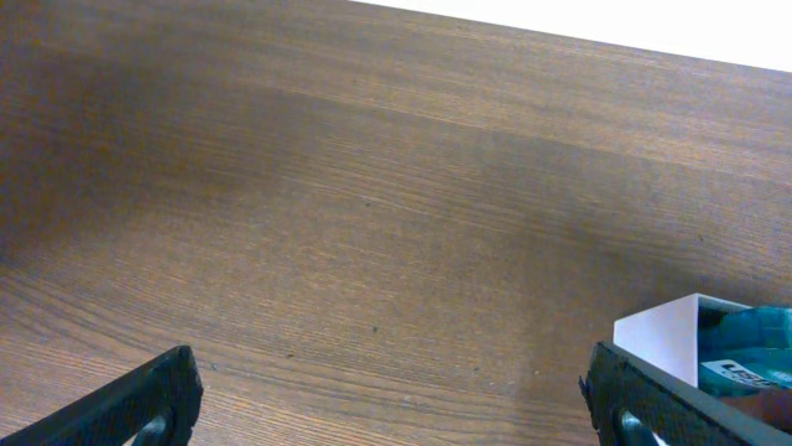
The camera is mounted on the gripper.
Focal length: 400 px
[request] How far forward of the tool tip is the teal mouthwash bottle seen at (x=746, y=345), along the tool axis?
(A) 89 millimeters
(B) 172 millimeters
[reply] A
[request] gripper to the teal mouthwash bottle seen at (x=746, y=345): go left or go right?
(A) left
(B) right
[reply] B
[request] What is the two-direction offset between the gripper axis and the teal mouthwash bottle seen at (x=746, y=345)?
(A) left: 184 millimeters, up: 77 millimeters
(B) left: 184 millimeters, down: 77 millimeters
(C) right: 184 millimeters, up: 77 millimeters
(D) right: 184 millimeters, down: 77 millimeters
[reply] D
